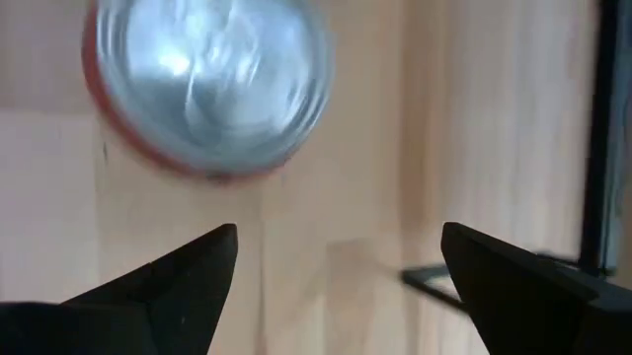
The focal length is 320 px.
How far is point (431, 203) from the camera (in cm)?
27.3
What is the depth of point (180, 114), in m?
0.182
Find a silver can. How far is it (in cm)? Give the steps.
Location: (209, 69)
Endpoints: (89, 88), (329, 88)
Apparent size = 329 - 89 = 240 px
True size: about 14.1 cm
Depth = focal length * true size / apparent size = 320 * 14.1 / 240 = 18.8 cm
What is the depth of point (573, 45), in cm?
34.5
